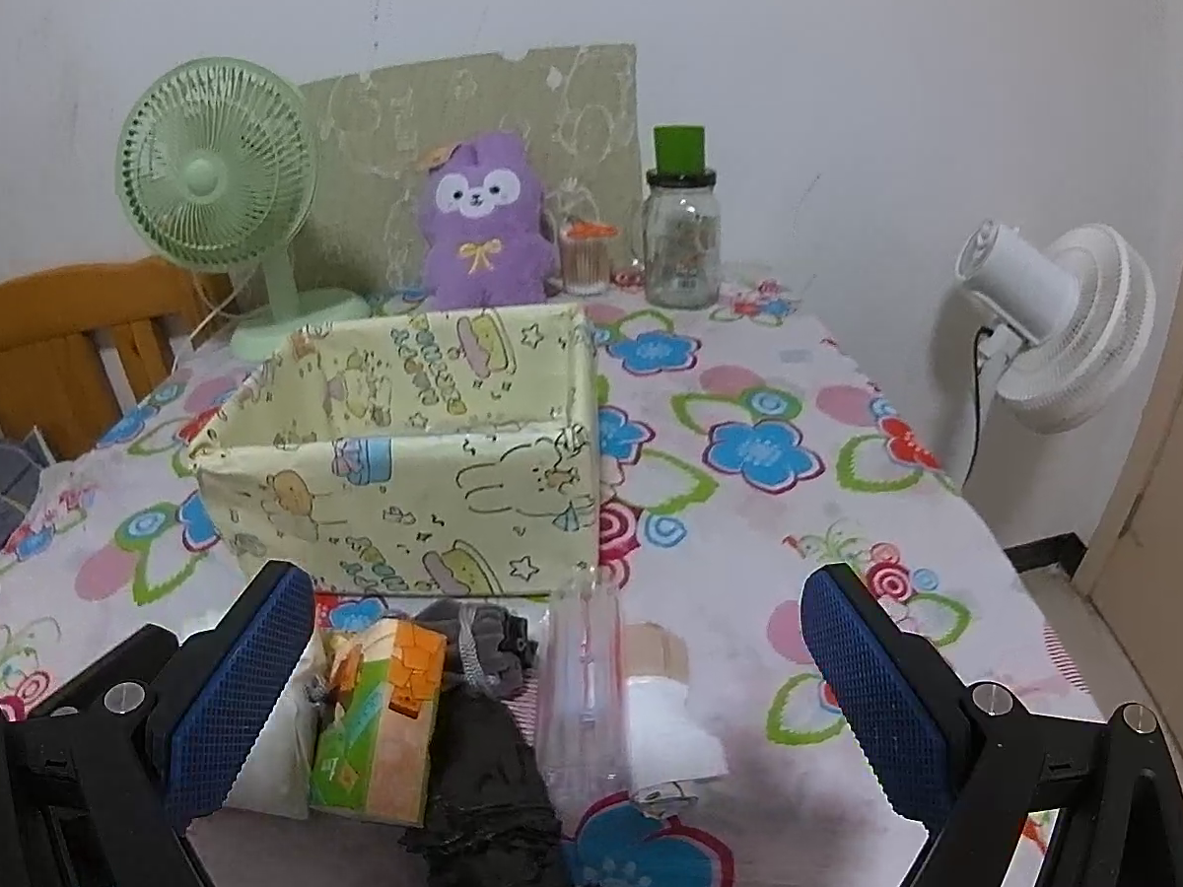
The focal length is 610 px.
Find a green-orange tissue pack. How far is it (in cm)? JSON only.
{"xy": [384, 718], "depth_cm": 17.2}
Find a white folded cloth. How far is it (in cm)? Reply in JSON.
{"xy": [670, 718], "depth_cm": 21.0}
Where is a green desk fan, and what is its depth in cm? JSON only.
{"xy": [217, 196], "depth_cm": 47.6}
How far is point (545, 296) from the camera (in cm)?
63.6
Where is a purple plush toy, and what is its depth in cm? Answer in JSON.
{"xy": [483, 236], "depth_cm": 60.4}
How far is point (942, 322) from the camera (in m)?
0.77
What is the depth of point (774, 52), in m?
0.61
